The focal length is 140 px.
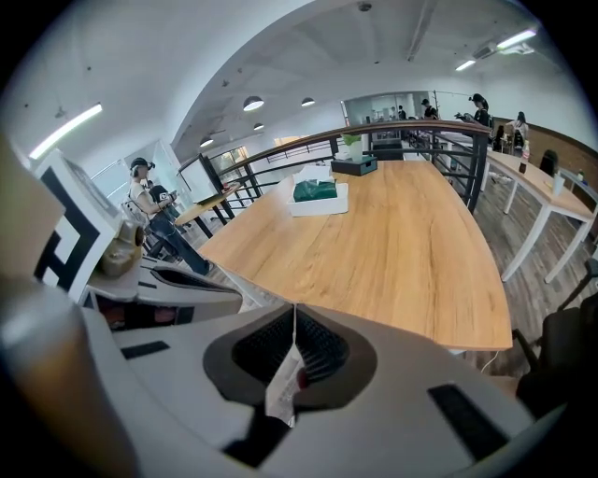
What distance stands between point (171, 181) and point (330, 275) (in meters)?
3.985

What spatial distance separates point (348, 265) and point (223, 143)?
6.352m

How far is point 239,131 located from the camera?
4566 millimetres

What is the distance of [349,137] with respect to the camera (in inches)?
23.62

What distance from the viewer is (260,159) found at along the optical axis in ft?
5.290

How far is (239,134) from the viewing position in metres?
4.656

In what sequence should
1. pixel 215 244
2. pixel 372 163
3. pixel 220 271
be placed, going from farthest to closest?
pixel 220 271
pixel 372 163
pixel 215 244

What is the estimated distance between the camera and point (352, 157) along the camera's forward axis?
69.7cm

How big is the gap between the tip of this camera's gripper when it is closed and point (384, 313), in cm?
19.4

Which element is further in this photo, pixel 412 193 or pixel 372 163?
pixel 372 163

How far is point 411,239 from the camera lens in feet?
0.936

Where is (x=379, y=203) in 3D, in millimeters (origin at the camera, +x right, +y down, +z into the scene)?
(277, -108, 432)

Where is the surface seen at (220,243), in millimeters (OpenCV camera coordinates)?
(-340, 32, 564)

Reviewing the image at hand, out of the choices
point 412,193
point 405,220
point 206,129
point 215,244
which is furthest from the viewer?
point 206,129

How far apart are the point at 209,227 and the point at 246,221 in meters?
2.894

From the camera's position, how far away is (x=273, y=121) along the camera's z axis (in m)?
4.771

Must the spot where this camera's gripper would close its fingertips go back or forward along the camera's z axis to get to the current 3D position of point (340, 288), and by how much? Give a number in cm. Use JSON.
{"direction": "forward", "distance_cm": 15.5}

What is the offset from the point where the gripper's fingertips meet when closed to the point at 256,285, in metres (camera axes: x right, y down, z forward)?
(-0.099, 0.072, 0.230)

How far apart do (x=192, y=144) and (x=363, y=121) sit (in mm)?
6421

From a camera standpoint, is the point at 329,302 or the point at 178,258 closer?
the point at 329,302

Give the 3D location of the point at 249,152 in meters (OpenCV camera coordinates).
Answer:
(-2.004, -3.393, 5.061)

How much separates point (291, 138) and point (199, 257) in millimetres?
5735

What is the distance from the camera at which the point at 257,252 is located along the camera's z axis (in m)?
0.435

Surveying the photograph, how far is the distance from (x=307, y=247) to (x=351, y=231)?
0.130m

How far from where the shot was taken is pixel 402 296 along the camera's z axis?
0.205 m

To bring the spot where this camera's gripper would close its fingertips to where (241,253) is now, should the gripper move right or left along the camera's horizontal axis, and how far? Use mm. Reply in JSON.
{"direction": "left", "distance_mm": 186}

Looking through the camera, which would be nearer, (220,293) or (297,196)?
(220,293)
